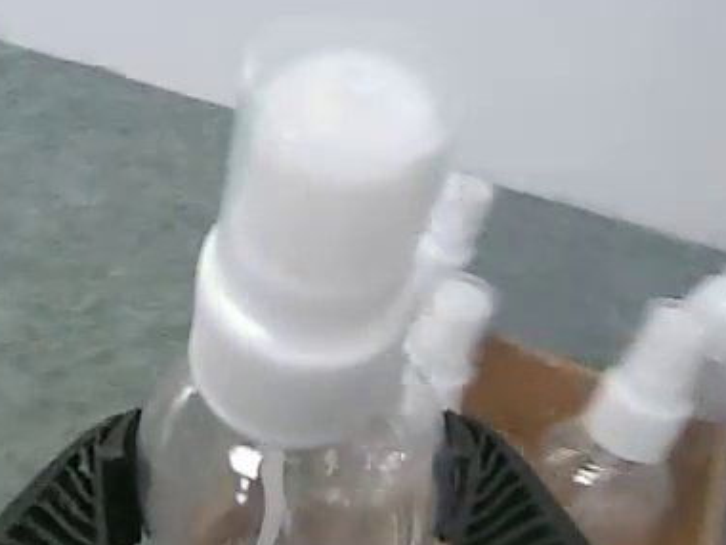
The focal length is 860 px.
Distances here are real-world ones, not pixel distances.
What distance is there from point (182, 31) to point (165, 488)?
54.4 cm

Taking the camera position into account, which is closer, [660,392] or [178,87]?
[660,392]

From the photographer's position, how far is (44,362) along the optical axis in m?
0.426

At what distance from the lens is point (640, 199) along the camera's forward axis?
0.583m

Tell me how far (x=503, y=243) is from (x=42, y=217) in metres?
0.285

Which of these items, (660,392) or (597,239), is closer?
(660,392)

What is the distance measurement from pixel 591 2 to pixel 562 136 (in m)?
0.095

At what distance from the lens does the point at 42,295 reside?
460mm

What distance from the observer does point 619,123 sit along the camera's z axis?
55.8 centimetres

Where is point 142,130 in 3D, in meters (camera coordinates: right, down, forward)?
(-0.148, -0.095, 0.571)

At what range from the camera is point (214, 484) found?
11.1cm

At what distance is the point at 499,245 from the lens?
0.555 m

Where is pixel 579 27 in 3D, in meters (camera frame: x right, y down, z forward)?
(0.130, -0.147, 0.524)

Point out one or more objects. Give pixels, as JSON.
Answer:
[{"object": "clear bottle", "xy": [279, 515]}]

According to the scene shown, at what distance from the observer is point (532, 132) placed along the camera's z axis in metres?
0.581

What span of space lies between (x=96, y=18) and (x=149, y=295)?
0.854ft

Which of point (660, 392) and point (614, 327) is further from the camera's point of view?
point (614, 327)

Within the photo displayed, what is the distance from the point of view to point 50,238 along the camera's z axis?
1.616 ft
